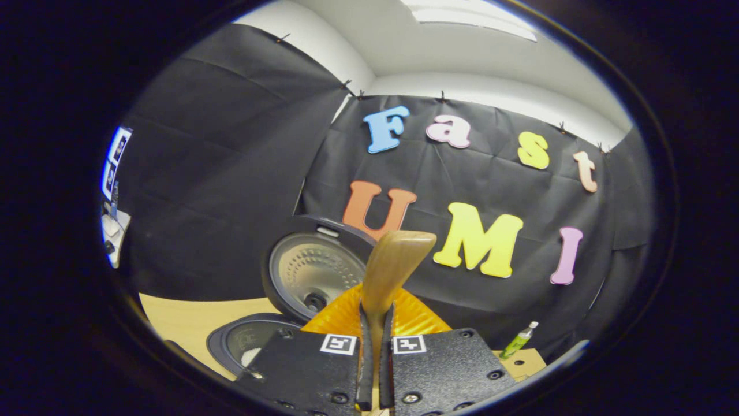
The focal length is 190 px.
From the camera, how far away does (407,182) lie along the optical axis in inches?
29.81

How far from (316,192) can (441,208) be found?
1.808 feet

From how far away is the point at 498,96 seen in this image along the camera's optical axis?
91.8cm

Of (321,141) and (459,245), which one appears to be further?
(321,141)

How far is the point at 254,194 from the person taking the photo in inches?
26.71

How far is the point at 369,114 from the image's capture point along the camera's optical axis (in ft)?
2.96

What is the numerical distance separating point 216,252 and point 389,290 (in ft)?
2.75

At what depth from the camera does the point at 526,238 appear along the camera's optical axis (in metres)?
0.54

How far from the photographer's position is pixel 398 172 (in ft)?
2.56

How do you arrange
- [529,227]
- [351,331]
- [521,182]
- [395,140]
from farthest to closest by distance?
[395,140]
[521,182]
[529,227]
[351,331]

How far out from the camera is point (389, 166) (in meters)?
0.80

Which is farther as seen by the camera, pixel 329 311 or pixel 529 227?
pixel 529 227

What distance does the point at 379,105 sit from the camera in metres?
0.90

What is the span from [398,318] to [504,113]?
45.74 inches

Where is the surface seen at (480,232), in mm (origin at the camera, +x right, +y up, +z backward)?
(421, -89, -622)

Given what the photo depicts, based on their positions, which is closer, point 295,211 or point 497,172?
point 497,172

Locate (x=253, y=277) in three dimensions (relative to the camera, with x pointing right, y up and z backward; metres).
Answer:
(-0.548, -0.345, -0.681)

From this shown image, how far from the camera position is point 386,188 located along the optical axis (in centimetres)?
77.1

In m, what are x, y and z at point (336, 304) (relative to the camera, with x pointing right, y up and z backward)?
(-0.020, -0.062, -0.095)

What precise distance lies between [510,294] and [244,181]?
119.6cm

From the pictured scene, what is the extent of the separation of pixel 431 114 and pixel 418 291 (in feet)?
3.14

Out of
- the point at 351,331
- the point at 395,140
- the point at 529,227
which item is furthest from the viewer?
the point at 395,140

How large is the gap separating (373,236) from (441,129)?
25.89 inches
